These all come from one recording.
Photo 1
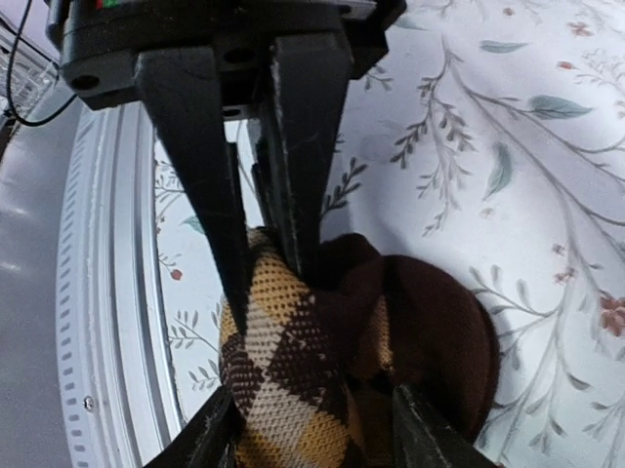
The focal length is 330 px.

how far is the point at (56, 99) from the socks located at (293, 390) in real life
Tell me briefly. Approximately 63.5 cm.
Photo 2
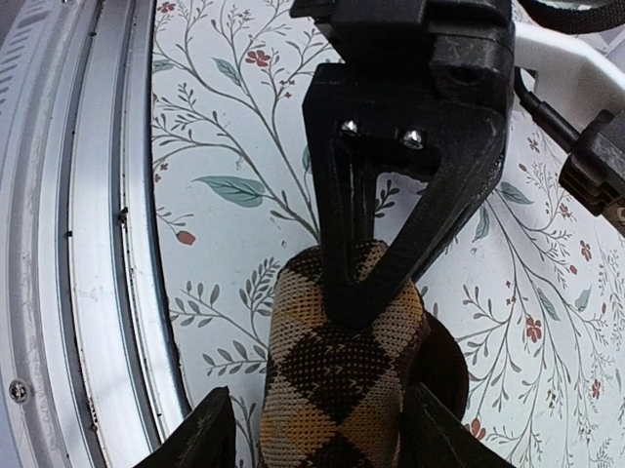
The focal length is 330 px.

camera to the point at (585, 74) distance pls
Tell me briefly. I'd estimate 7.0 cm.
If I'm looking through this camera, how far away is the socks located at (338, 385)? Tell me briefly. 8.8 cm or so.
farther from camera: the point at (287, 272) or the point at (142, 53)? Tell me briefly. The point at (142, 53) is the farther one.
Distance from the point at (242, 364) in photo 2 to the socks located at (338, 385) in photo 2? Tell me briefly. The distance is about 5.3 cm.
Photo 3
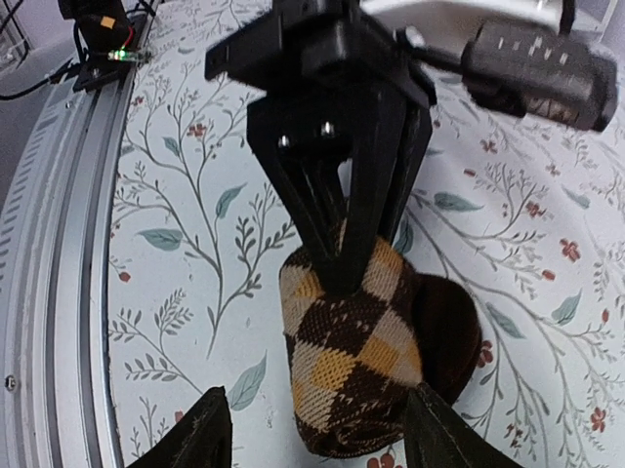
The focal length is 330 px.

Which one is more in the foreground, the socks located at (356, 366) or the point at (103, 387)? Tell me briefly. The socks located at (356, 366) are nearer the lens.
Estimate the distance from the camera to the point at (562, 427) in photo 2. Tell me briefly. Close to 14.3 cm.
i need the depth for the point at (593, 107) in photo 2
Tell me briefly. It's 7.9 cm away.
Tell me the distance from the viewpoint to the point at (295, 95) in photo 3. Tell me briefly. 12.0 cm from the camera.
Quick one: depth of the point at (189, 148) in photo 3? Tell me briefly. Approximately 22.1 cm.
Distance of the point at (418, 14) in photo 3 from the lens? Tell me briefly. That's 10.2 cm.
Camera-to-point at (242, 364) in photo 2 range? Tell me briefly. 12.5 cm from the camera.
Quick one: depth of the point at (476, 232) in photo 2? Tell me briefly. That's 17.4 cm.
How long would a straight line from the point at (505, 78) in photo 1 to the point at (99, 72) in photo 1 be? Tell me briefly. I get 15.8 cm.
